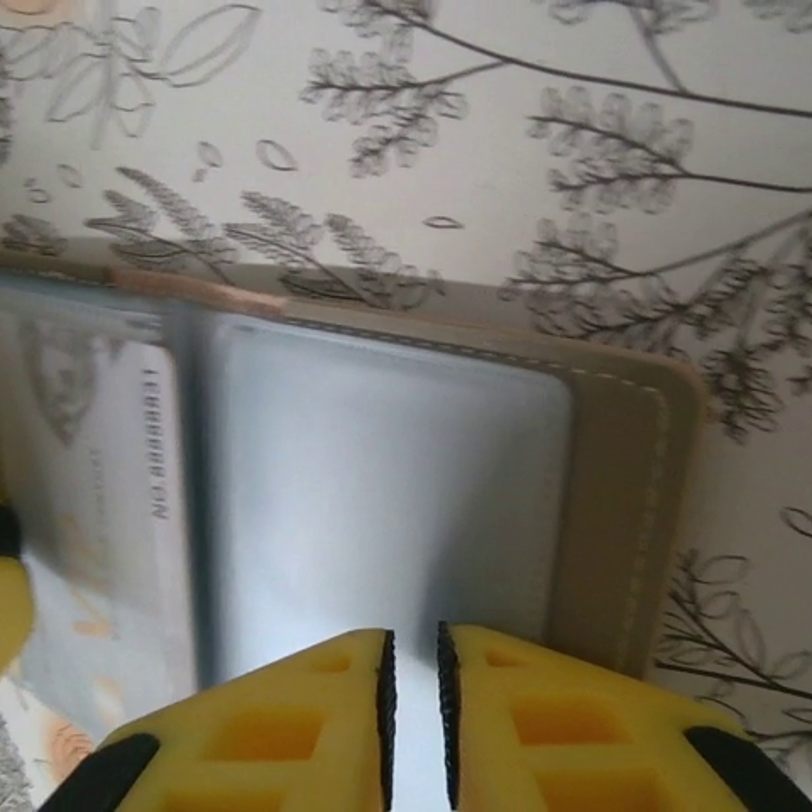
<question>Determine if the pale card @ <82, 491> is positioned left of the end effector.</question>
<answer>Yes</answer>
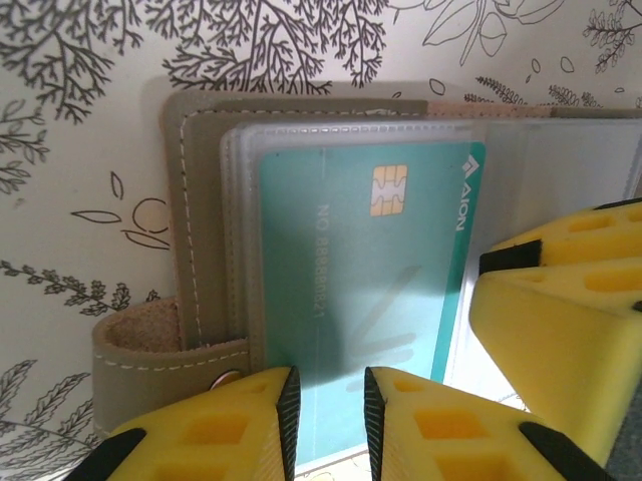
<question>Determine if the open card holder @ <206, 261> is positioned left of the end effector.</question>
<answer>Yes</answer>
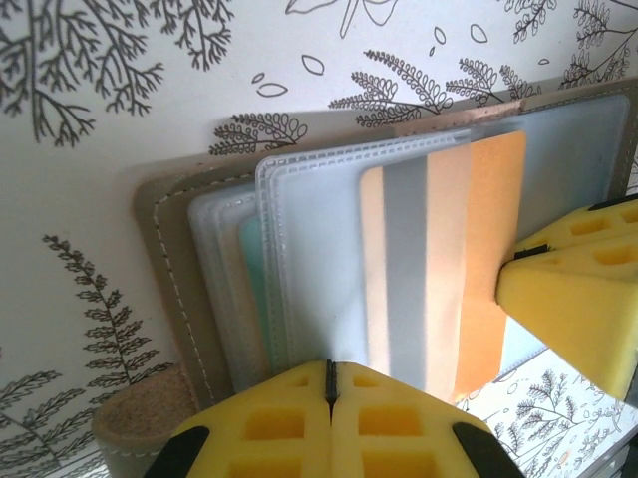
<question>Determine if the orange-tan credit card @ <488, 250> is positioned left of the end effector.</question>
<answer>No</answer>
